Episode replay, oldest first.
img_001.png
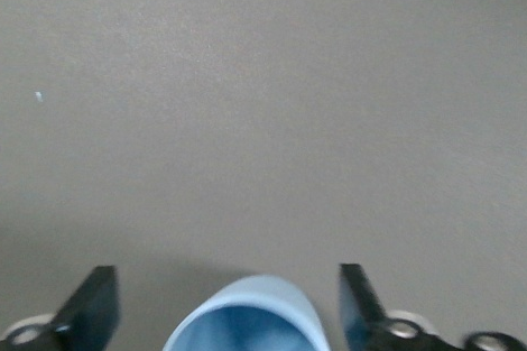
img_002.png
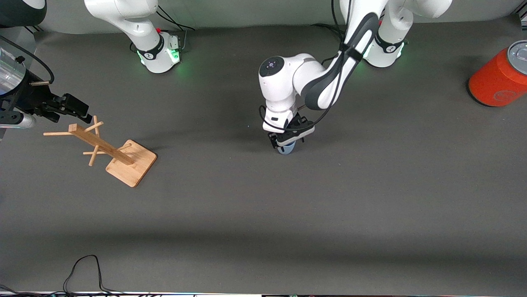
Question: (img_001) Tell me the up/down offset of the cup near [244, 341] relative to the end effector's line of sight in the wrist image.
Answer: 0.085 metres down

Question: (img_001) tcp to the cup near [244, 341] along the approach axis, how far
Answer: ~0.115 metres

